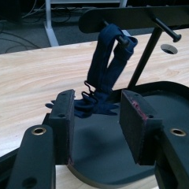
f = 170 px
Operator: Seen from the camera, which is farther off, the point at (86, 38) or the point at (112, 23)?
Robot: point at (86, 38)
Operator: Depth of the point at (64, 133) from the viewer, in centimetres?
Robot: 7.5
Operator: Give the depth of the point at (54, 83) relative to the camera. I need it in centimetres.
Robot: 35.9
Operator: Who's closer to the camera, the point at (79, 24) or the point at (147, 77)?
Robot: point at (79, 24)
Operator: How far away from the viewer does the point at (62, 67) sit, in centimetres?
Robot: 39.4
Operator: how far is the point at (62, 67) from the point at (64, 133) in real life
I need it in centimetres.
Robot: 33.5
Operator: I'm wondering how far the point at (112, 23) is from the point at (147, 77). I need it in centimetres.
Robot: 26.7
Operator: Measure the straight-line distance from the point at (86, 38) to the point at (54, 83). I need it in centimetres.
Robot: 136.8
